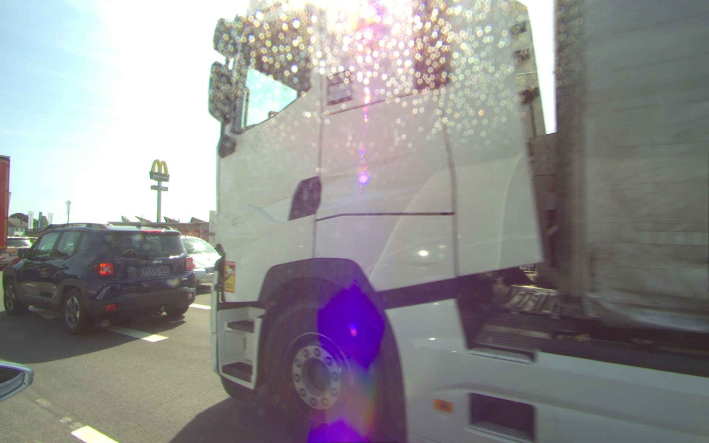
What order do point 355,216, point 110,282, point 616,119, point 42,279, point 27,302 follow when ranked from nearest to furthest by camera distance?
1. point 616,119
2. point 355,216
3. point 110,282
4. point 42,279
5. point 27,302

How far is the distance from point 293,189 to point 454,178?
1.17 m

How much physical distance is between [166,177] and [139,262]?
57646 millimetres

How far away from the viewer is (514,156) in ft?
6.03

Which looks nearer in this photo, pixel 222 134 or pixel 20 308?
pixel 222 134

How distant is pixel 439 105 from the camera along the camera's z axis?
203 centimetres

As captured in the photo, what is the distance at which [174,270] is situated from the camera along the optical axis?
6.06m

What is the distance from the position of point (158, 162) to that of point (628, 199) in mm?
62940

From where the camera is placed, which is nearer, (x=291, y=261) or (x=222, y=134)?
(x=291, y=261)

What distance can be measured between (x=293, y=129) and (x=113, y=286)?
4.38 meters

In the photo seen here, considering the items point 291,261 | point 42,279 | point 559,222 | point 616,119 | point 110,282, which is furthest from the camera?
point 42,279

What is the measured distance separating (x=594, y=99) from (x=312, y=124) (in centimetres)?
165

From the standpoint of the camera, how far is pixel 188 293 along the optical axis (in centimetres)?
634

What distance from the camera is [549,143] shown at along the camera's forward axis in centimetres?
251

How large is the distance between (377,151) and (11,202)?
14.7 metres

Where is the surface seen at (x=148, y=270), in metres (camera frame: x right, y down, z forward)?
(-3.28, 0.65, 5.75)

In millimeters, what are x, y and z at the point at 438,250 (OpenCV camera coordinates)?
(480, 122, 2074)

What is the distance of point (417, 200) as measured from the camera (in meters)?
2.13

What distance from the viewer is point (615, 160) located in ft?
5.27

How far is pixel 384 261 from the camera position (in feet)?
7.28

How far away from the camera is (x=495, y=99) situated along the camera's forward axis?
1875mm

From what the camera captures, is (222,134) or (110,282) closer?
(222,134)

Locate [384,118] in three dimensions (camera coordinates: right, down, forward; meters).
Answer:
(0.18, -0.65, 2.24)
